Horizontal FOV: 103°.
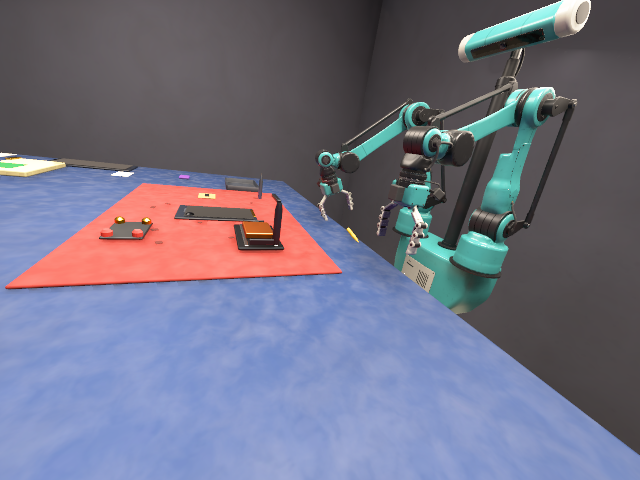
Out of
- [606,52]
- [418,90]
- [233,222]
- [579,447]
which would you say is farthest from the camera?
[418,90]

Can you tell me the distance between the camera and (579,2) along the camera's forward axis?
2.172 ft

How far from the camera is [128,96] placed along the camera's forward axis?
2.31 meters

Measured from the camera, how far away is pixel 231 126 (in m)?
2.69

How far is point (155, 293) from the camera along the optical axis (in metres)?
0.53

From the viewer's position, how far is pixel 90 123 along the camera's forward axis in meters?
2.29

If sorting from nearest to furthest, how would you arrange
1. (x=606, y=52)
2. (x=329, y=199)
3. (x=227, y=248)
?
1. (x=227, y=248)
2. (x=606, y=52)
3. (x=329, y=199)

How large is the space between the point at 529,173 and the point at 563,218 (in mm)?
311

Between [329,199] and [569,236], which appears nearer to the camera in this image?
[569,236]

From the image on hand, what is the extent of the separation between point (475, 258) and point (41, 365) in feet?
3.44

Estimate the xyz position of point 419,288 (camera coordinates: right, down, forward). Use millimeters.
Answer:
(285, 139, 727)

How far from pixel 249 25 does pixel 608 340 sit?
3.45m

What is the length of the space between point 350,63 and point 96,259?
10.444 ft

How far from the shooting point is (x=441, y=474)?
0.30 metres

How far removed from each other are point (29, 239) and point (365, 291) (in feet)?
2.87

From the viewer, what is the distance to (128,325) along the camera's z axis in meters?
0.43

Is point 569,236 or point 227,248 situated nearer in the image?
point 227,248

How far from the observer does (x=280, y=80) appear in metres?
2.69

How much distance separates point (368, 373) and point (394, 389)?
4.4cm

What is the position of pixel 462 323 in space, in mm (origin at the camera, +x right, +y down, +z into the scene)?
(334, 196, 595)

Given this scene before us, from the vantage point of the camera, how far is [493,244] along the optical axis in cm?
84.2

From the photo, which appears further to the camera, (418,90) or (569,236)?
(418,90)

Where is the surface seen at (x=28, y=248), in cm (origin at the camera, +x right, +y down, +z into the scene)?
(-70.0, 2.0, 61.0)
